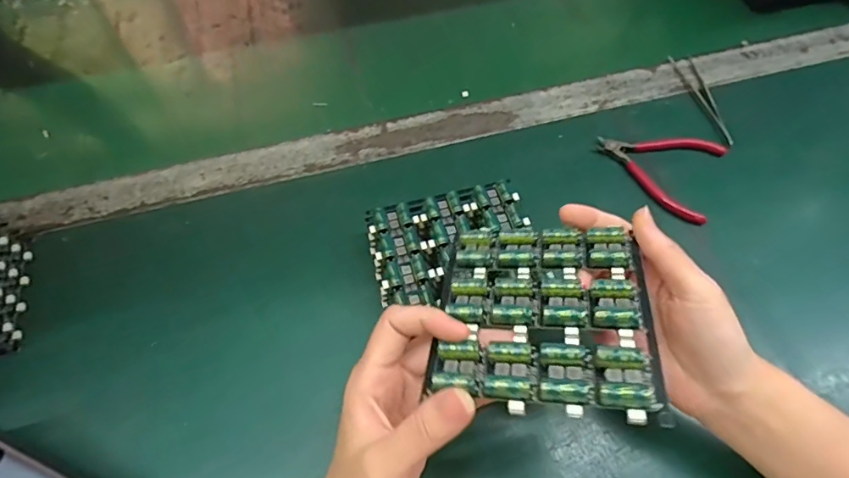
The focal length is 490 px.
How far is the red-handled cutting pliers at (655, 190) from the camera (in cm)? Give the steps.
Edges: (597, 137), (706, 222)
Actual size across the view ≈ 12.7 cm
Size in the image = sqrt((706 - 597)^2 + (222 - 137)^2) = 138 px
Depth = focal length * actual size / size in the image = 490 * 12.7 / 138 = 45.1 cm
